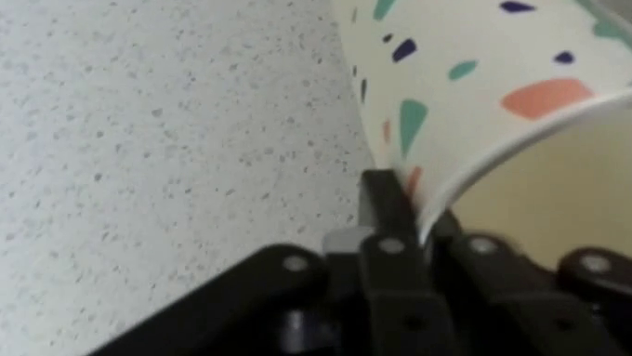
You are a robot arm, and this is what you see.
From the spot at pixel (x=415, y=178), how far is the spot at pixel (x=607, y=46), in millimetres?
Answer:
50 mm
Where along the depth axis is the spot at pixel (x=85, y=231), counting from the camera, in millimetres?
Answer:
311 mm
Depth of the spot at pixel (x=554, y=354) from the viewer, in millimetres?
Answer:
94 mm
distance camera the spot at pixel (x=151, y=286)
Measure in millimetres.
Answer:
325 mm
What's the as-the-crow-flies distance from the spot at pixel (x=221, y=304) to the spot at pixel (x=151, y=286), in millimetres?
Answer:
228 mm
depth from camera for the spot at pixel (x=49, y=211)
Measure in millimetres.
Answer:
304 mm
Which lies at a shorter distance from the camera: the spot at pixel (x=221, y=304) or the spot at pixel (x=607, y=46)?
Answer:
the spot at pixel (x=221, y=304)
